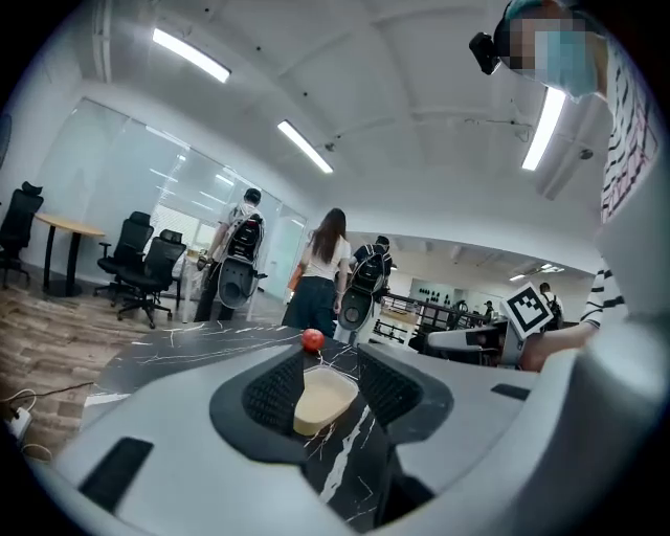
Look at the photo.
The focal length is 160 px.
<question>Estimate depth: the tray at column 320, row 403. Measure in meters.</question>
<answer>The camera is 0.28 meters from the tray at column 320, row 403.</answer>
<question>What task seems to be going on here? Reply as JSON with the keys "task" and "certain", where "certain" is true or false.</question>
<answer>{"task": "using a gripper to handle items on a dark marbled table, perhaps picking up the pale shallow container or the small round object", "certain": false}</answer>
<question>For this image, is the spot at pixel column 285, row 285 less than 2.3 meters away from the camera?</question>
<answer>No</answer>
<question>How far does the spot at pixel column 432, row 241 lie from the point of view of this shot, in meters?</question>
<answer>Depth: 2.89 meters.</answer>
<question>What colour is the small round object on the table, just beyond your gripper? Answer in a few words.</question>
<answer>Red.</answer>
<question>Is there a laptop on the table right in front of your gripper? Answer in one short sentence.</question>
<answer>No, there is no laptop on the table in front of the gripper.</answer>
